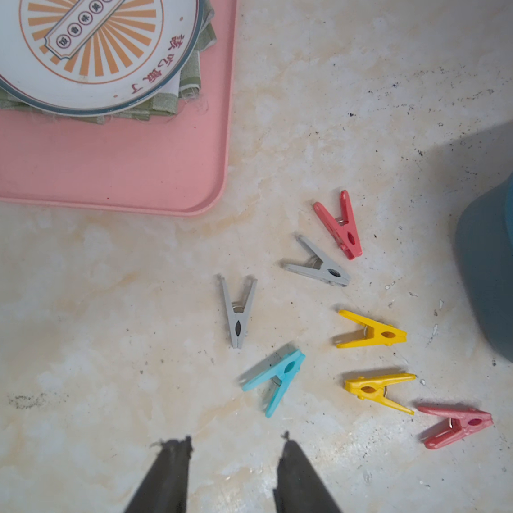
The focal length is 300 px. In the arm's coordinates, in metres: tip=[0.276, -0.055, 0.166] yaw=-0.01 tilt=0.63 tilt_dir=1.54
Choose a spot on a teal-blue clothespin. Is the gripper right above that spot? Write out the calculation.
Teal-blue clothespin: pixel (285, 369)
Where the gripper would land: (218, 373)
Error right in the picture ~ 0.055 m
Error up in the picture ~ 0.003 m
Picture right, in the arm's axes = (cos(yaw), sin(yaw)) = (cos(-0.01), sin(-0.01)) = (1.000, -0.010)
Picture up, in the arm's axes = (-sin(yaw), cos(yaw)) = (0.010, 1.000)
Move = error right * picture right + error up * picture up = 0.055 * (1.000, -0.010) + 0.003 * (0.010, 1.000) = (0.055, 0.002) m
Goal = tip + move = (0.276, -0.055) + (0.055, 0.002) = (0.331, -0.053) m
Distance to move = sqrt(0.055**2 + 0.002**2) = 0.055 m
Lined up (within 0.02 m)? 0.055 >= 0.02, so no
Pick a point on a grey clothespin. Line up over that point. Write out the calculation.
Grey clothespin: pixel (330, 274)
Where the gripper would land: (218, 373)
Error right in the picture ~ 0.095 m
Error up in the picture ~ 0.076 m
Picture right, in the arm's axes = (cos(yaw), sin(yaw)) = (cos(-0.01), sin(-0.01)) = (1.000, -0.010)
Picture up, in the arm's axes = (-sin(yaw), cos(yaw)) = (0.010, 1.000)
Move = error right * picture right + error up * picture up = 0.095 * (1.000, -0.010) + 0.076 * (0.010, 1.000) = (0.096, 0.075) m
Goal = tip + move = (0.276, -0.055) + (0.096, 0.075) = (0.372, 0.020) m
Distance to move = sqrt(0.096**2 + 0.075**2) = 0.122 m
Lined up already (within 0.02 m)? 0.122 >= 0.02, so no
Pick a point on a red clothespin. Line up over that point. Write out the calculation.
Red clothespin: pixel (342, 229)
Where the gripper would land: (218, 373)
Error right in the picture ~ 0.105 m
Error up in the picture ~ 0.111 m
Picture right, in the arm's axes = (cos(yaw), sin(yaw)) = (cos(-0.01), sin(-0.01)) = (1.000, -0.010)
Picture up, in the arm's axes = (-sin(yaw), cos(yaw)) = (0.010, 1.000)
Move = error right * picture right + error up * picture up = 0.105 * (1.000, -0.010) + 0.111 * (0.010, 1.000) = (0.106, 0.110) m
Goal = tip + move = (0.276, -0.055) + (0.106, 0.110) = (0.382, 0.055) m
Distance to move = sqrt(0.106**2 + 0.110**2) = 0.153 m
Lined up already (within 0.02 m)? 0.153 >= 0.02, so no
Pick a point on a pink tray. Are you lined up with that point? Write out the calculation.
Pink tray: pixel (126, 165)
Where the gripper would land: (218, 373)
Error right in the picture ~ -0.082 m
Error up in the picture ~ 0.168 m
Picture right, in the arm's axes = (cos(yaw), sin(yaw)) = (cos(-0.01), sin(-0.01)) = (1.000, -0.010)
Picture up, in the arm's axes = (-sin(yaw), cos(yaw)) = (0.010, 1.000)
Move = error right * picture right + error up * picture up = -0.082 * (1.000, -0.010) + 0.168 * (0.010, 1.000) = (-0.080, 0.169) m
Goal = tip + move = (0.276, -0.055) + (-0.080, 0.169) = (0.196, 0.114) m
Distance to move = sqrt((-0.080)**2 + 0.169**2) = 0.187 m
Lined up (within 0.02 m)? 0.187 >= 0.02, so no
